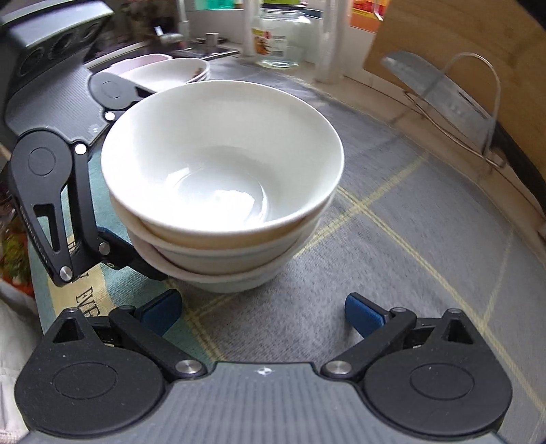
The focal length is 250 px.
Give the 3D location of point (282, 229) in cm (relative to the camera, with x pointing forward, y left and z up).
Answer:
(8.7, -0.6, 0.2)

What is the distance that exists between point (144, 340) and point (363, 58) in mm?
497

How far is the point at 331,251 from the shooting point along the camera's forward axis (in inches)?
6.80

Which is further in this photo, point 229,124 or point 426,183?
point 426,183

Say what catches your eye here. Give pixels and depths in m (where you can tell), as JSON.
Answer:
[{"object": "sink", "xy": [191, 51], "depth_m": 0.538}, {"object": "glass jar", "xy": [280, 37]}, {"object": "wooden cutting board", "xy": [460, 30]}]

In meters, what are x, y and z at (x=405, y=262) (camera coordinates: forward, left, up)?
(0.168, -0.105, -0.021)

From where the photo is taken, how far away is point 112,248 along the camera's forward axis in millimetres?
125

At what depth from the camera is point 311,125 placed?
12.2 cm

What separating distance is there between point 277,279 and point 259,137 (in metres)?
0.088

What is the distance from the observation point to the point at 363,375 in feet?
0.177

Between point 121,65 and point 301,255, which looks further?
point 121,65

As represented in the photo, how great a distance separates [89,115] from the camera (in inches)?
4.97

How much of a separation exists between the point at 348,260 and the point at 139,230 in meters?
0.134

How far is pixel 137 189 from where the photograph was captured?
0.110 m

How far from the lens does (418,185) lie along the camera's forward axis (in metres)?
0.220

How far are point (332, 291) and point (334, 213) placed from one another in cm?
6.5

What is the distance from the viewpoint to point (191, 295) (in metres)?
0.151

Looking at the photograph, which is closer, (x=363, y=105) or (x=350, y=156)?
(x=350, y=156)
